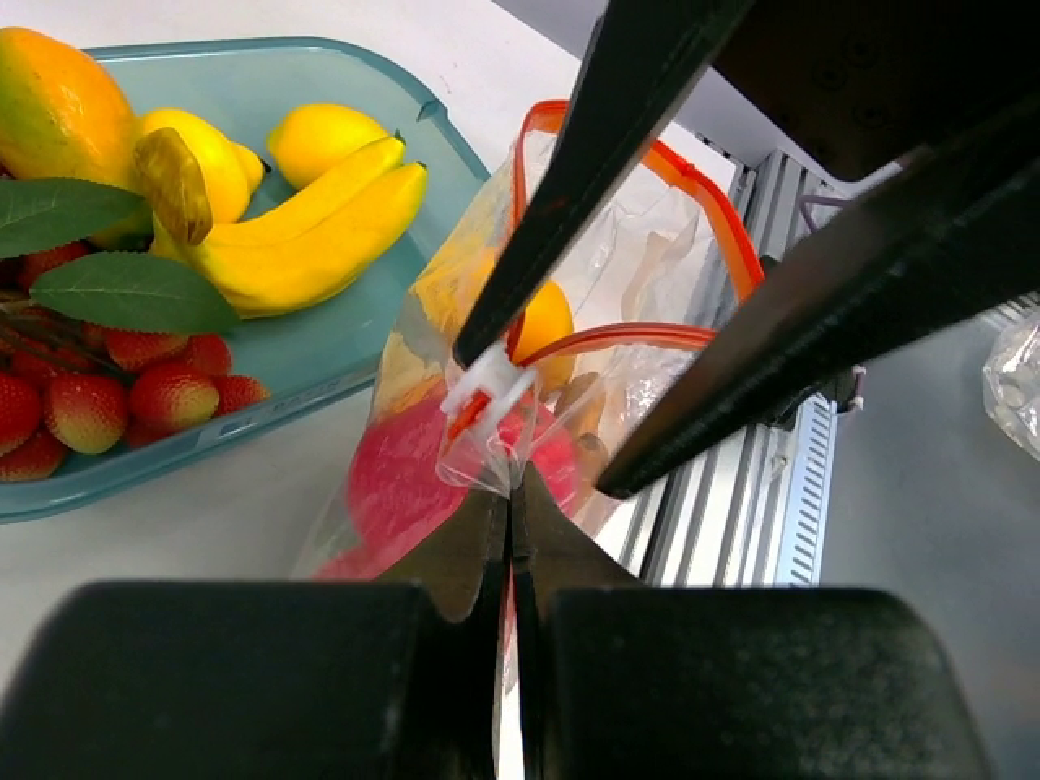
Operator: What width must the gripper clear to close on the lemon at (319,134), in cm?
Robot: Approximately 6.7 centimetres.
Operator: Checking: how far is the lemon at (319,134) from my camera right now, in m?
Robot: Maybe 0.426 metres.
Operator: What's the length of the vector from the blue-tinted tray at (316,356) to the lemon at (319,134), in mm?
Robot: Just about 152 millimetres.
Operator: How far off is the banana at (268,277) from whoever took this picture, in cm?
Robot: Maybe 37.3 centimetres.
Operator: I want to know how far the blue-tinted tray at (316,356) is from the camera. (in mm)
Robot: It's 414 millimetres away.
